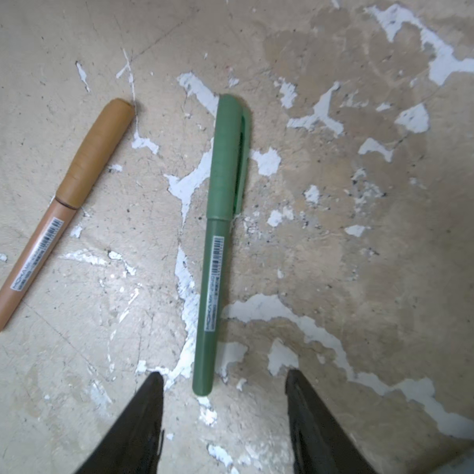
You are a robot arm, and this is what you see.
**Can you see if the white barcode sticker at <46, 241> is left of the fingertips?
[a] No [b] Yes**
[b] Yes

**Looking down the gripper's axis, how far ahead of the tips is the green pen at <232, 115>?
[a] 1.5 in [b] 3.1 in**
[b] 3.1 in

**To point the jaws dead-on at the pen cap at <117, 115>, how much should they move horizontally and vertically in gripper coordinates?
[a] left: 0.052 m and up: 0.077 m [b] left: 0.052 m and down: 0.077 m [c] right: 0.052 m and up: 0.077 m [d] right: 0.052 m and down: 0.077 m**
[a] left: 0.052 m and up: 0.077 m

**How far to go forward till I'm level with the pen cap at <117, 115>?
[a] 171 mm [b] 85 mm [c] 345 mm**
[b] 85 mm

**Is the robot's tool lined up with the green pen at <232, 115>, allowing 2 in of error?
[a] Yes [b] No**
[b] No

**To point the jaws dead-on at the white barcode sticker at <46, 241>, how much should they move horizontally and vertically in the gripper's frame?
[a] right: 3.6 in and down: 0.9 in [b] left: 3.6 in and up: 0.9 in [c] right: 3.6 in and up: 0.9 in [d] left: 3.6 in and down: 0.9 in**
[b] left: 3.6 in and up: 0.9 in

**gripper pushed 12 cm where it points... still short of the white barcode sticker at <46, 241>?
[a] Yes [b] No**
[b] No

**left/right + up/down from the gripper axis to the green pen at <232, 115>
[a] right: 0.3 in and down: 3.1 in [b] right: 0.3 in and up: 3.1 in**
[b] right: 0.3 in and up: 3.1 in

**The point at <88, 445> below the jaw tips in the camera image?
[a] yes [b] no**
[a] yes

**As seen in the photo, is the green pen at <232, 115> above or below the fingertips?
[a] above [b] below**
[a] above

